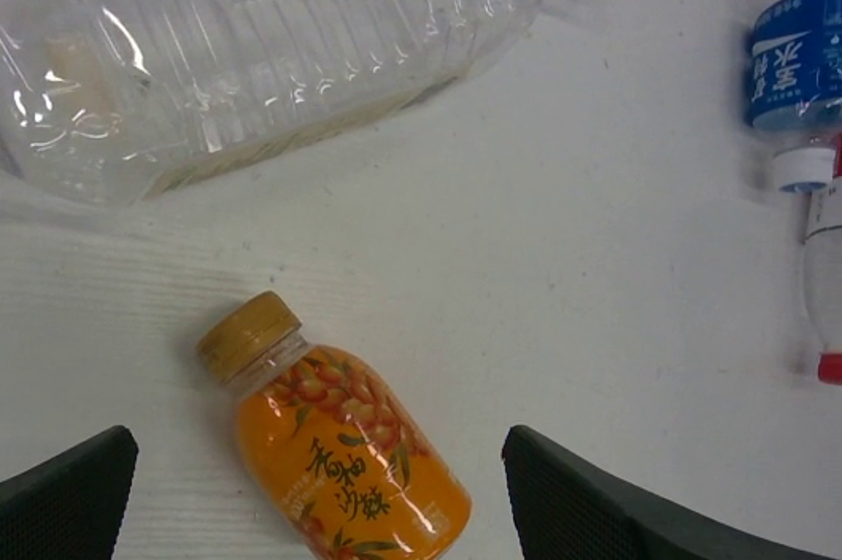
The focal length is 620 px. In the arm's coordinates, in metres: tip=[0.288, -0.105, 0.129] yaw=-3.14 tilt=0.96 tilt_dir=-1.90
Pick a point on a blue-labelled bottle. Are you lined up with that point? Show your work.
Blue-labelled bottle: pixel (796, 75)
Going straight down, the gripper lands at: (198, 433)
Error right in the image ≈ 0.346 m
Error up in the image ≈ 0.211 m
Image right, in the arm's axes = (cos(yaw), sin(yaw)) = (cos(-3.14), sin(-3.14)) = (-1.000, -0.002)
Image up, in the arm's axes = (-sin(yaw), cos(yaw)) = (0.002, -1.000)
Move = error right × image right + error up × image up = 0.346 × (-1.000, -0.002) + 0.211 × (0.002, -1.000) = (-0.346, -0.212) m
Target = tip + move = (0.288, -0.105) + (-0.346, -0.212) = (-0.058, -0.317) m
Length of the move = √((-0.346)² + (-0.212)²) = 0.406 m
Lined up (within 0.02 m)? 0.406 ≥ 0.02, so no
